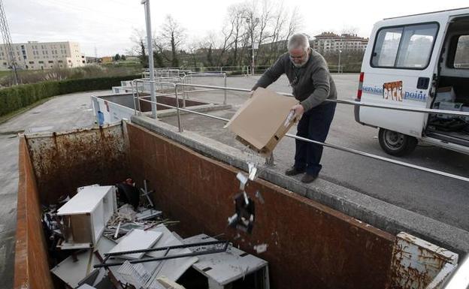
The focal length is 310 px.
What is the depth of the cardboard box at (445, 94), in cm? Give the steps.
Edges: (436, 96), (455, 96)
True size ≈ 32.6 cm
Size in pixels = 455 - 436 = 19 px
Depth = focal length · true size / size in pixels = 310 · 32.6 / 19 = 531.9 cm
